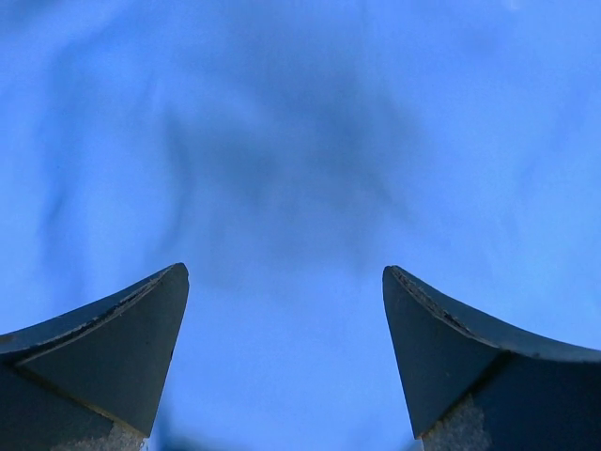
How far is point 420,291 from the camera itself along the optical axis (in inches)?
4.33

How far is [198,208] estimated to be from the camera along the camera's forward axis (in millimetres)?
218

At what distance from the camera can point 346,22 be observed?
0.179 metres

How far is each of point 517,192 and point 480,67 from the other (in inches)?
3.11

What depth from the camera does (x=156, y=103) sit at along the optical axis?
7.55 inches

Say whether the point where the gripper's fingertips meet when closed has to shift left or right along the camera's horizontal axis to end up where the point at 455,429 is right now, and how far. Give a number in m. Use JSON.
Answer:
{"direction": "right", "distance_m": 0.040}

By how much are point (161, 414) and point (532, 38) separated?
353mm

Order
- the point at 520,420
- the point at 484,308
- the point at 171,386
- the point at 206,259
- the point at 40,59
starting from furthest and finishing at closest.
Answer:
the point at 171,386
the point at 484,308
the point at 206,259
the point at 40,59
the point at 520,420

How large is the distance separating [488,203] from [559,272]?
82 mm

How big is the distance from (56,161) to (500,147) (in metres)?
0.250

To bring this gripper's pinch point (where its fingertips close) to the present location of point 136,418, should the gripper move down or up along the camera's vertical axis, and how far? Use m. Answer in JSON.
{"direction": "down", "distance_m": 0.037}

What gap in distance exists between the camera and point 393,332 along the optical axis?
135 mm

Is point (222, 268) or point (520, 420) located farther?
point (222, 268)

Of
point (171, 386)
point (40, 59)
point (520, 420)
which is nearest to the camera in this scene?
point (520, 420)

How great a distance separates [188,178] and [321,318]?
0.129 metres

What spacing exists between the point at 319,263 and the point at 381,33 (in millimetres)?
134

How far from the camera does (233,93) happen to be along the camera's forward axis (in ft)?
0.628

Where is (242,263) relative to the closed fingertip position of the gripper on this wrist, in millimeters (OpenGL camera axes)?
(-31, -6, -85)

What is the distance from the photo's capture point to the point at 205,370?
0.892 ft

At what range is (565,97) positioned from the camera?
20.1 cm

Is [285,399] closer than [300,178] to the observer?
No

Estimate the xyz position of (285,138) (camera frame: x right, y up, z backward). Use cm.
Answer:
(-0.8, 4.9, -20.2)

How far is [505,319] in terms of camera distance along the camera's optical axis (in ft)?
0.854

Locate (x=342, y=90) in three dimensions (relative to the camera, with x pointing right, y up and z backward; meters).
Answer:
(0.023, 0.071, -0.192)

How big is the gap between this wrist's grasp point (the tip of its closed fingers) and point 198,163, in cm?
9.3

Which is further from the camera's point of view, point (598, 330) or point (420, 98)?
point (598, 330)

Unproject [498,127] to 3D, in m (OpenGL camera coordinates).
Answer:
(0.111, 0.056, -0.204)
